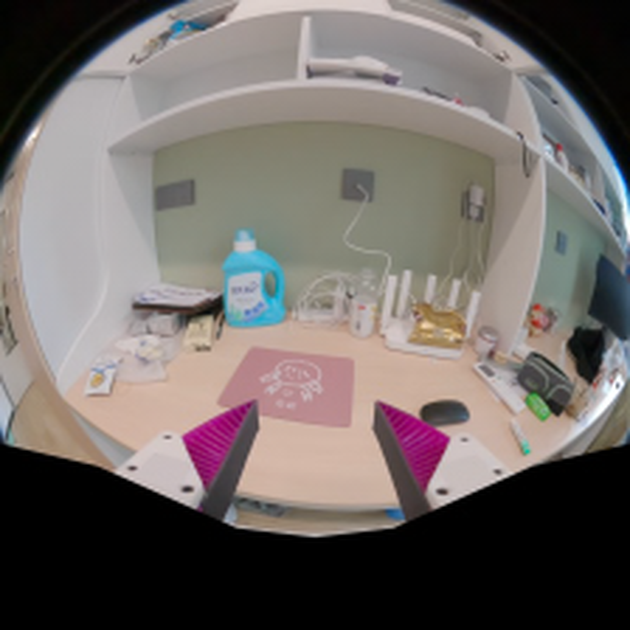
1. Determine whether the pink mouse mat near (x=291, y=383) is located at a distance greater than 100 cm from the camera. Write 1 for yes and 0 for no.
0
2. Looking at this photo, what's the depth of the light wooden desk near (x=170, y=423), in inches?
~14.6 in.
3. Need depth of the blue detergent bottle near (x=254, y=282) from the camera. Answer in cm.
~65.3 cm.
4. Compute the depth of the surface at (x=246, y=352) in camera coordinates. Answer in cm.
~59.5 cm.
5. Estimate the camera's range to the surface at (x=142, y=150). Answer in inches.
~20.3 in.
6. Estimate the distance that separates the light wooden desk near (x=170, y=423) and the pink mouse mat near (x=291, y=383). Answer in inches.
~10.5 in.
